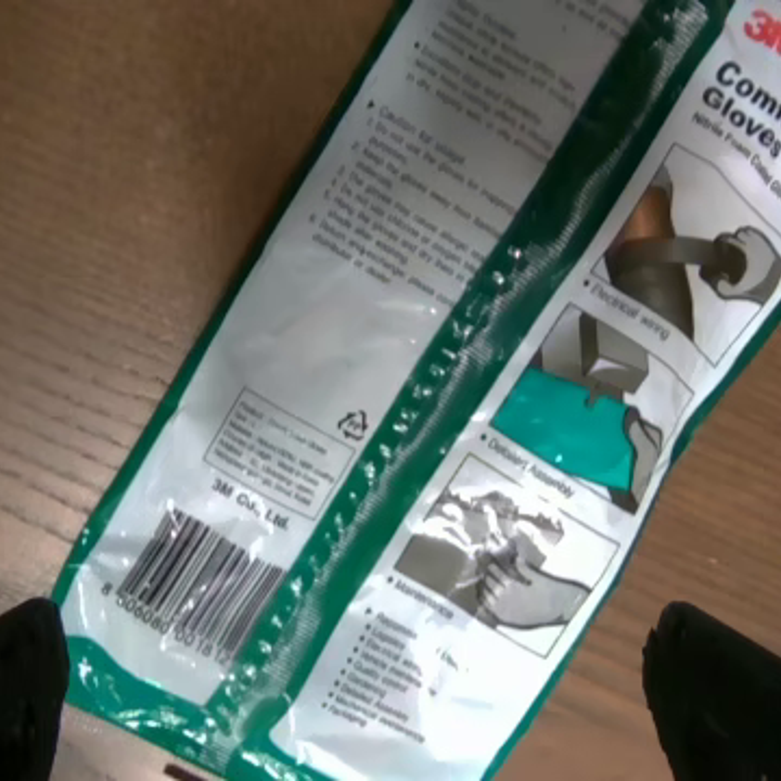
Between the claim that the green glove pack @ 595,163 is further left than the barcode @ 196,589 and the claim that the barcode @ 196,589 is further left than the green glove pack @ 595,163, which is mistaken, the second claim or the first claim?
a. the first claim
b. the second claim
a. the first claim
Suppose I rotate this shot 90° counterclockwise to make it portrait. Will the barcode @ 196,589 sit higher or lower in the frame than the green glove pack @ 595,163?
a. higher
b. lower
b. lower
